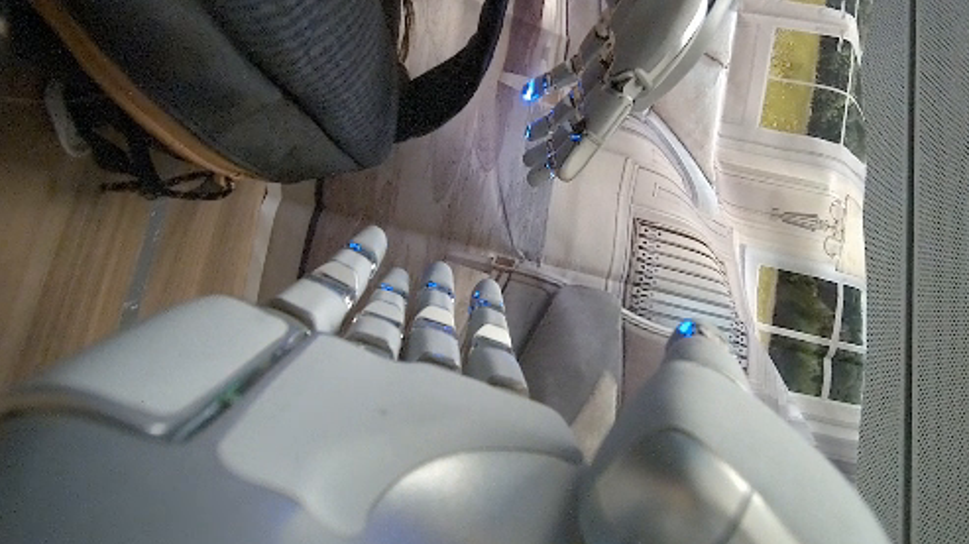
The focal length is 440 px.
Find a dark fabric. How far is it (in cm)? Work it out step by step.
Location: (574, 346)
Endpoints: (538, 324), (622, 379)
Span in pixels = sqrt((622 - 538)^2 + (379 - 324)^2) = 100 px
Actual span: about 11.6 cm
Distance = focal length * actual span / span in pixels = 440 * 11.6 / 100 = 51.0 cm
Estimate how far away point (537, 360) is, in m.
0.486
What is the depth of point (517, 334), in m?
0.481
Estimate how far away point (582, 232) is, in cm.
48.4
